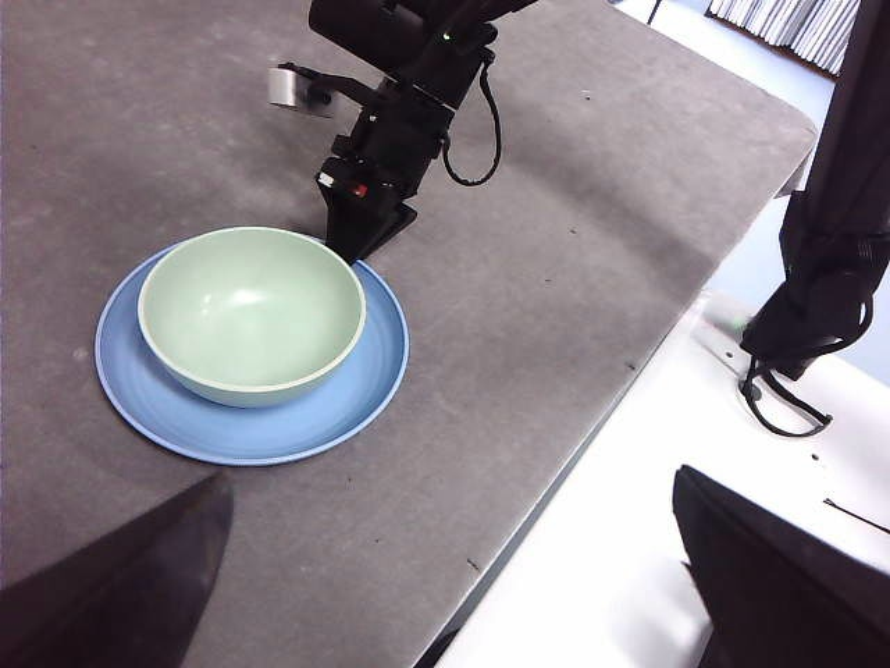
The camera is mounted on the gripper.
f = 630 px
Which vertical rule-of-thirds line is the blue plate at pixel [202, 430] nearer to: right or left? Left.
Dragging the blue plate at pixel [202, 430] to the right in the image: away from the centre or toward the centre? Toward the centre.
